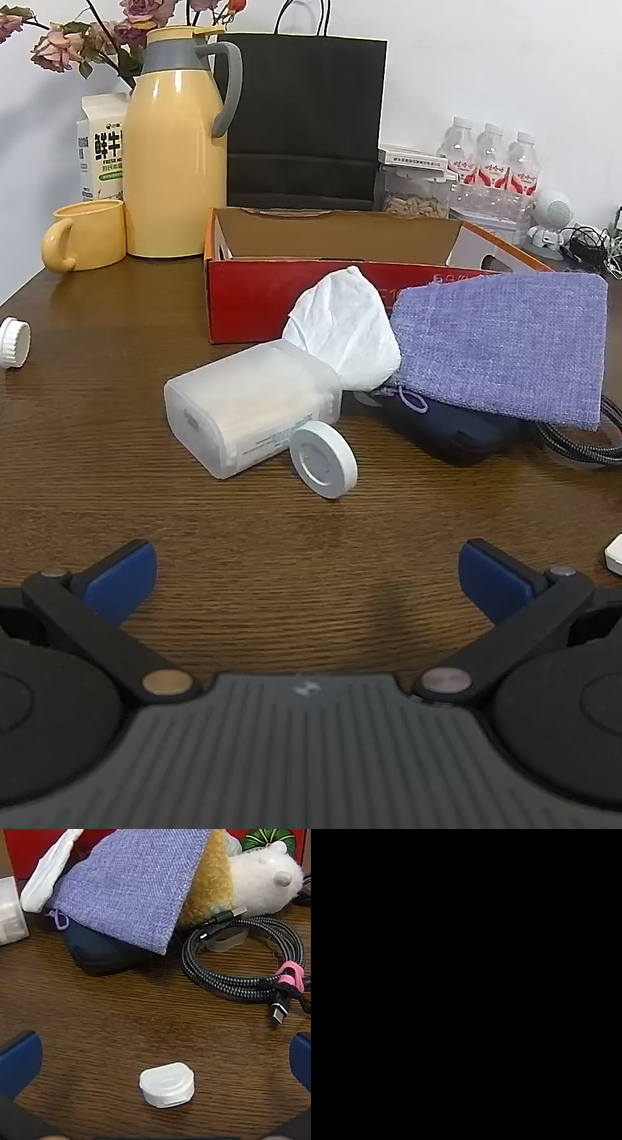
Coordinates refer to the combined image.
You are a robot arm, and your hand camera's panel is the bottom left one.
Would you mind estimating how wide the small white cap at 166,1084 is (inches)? 1.1
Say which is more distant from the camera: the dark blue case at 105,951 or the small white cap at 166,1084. dark blue case
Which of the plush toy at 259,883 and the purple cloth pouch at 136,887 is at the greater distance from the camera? plush toy
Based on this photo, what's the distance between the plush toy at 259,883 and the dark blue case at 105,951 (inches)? 5.1
